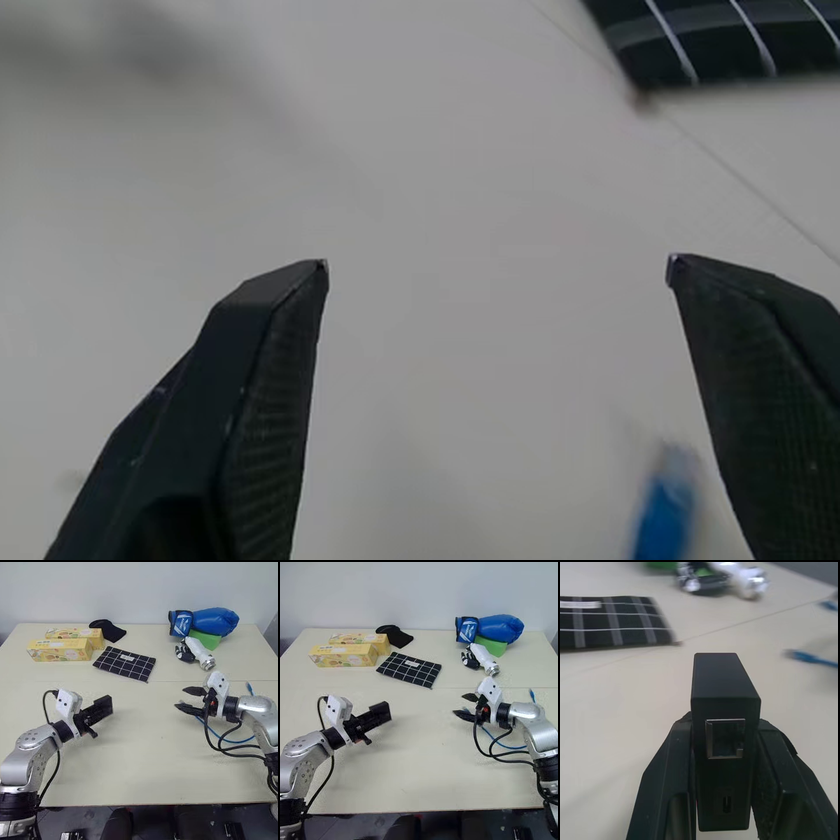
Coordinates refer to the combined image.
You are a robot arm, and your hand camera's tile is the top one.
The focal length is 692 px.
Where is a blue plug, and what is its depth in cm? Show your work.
Position in the image: (661, 542)
Opposite edges: (635, 536), (685, 548)
Apparent span = sqrt((685 - 635)**2 + (548 - 536)**2) = 51 px
Actual span ~ 1.2 cm
Depth = focal length * actual span / apparent span = 692 * 1.2 / 51 = 16.3 cm
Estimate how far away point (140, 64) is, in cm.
26.7
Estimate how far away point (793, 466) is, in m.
0.069
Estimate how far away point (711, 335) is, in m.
0.089
